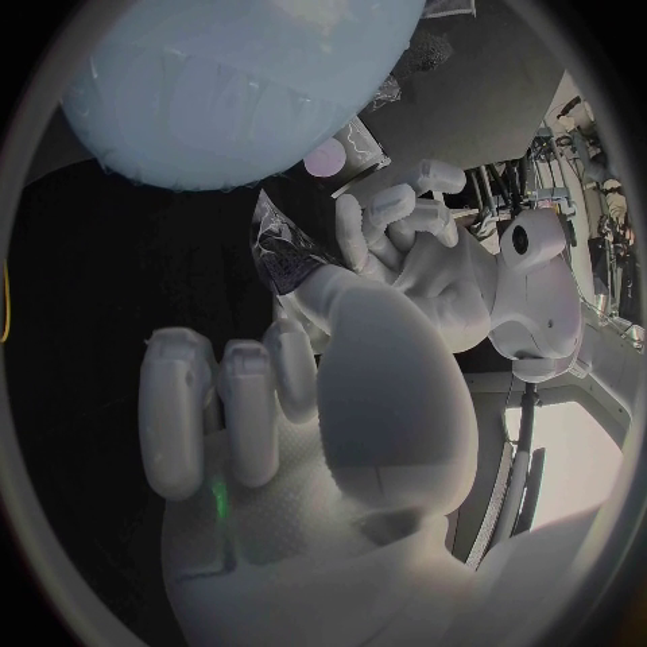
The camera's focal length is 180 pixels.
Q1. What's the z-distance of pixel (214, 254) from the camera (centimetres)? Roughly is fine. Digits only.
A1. 55

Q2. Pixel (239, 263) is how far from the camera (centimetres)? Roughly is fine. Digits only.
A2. 62

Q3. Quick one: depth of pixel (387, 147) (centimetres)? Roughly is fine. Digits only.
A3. 30

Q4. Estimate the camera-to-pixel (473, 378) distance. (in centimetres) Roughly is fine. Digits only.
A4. 213

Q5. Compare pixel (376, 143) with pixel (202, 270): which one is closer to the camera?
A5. pixel (376, 143)

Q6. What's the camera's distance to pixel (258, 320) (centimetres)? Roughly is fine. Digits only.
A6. 68

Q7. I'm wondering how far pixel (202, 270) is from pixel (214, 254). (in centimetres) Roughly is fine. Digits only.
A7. 7

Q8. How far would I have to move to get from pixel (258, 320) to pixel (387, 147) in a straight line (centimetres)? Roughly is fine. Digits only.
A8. 61

